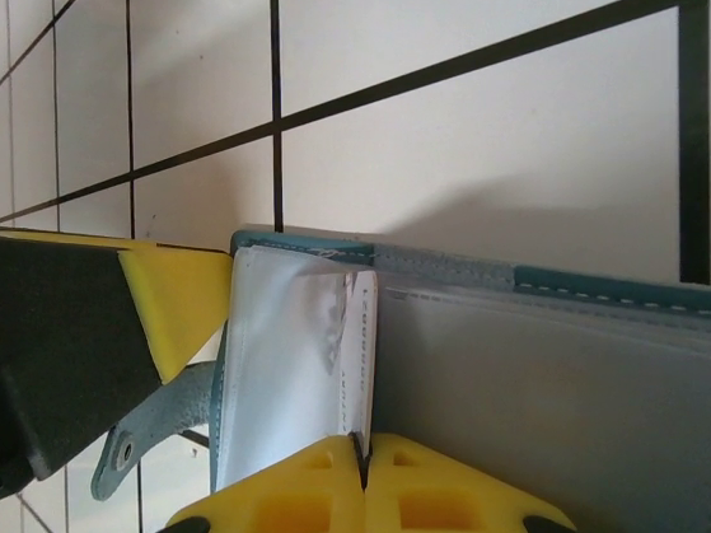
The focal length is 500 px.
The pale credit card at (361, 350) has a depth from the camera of 10 cm.
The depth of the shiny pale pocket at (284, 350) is 13 cm.
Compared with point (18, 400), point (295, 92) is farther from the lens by 3 cm.
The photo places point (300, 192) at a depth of 14 cm.
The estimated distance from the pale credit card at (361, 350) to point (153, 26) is 17 cm.
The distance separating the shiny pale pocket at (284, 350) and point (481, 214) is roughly 6 cm.
